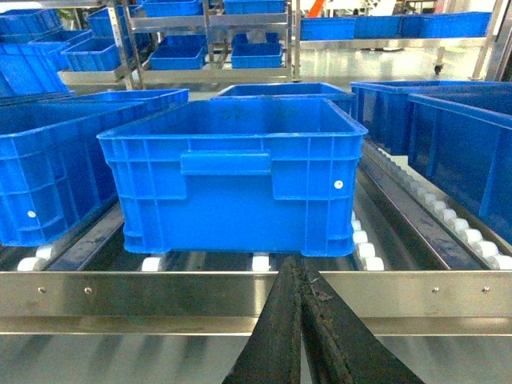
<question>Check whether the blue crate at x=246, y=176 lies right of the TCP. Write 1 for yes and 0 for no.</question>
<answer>0</answer>
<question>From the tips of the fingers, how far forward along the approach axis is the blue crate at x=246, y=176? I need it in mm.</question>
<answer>approximately 261 mm</answer>
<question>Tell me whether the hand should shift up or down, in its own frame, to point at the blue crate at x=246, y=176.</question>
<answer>down</answer>
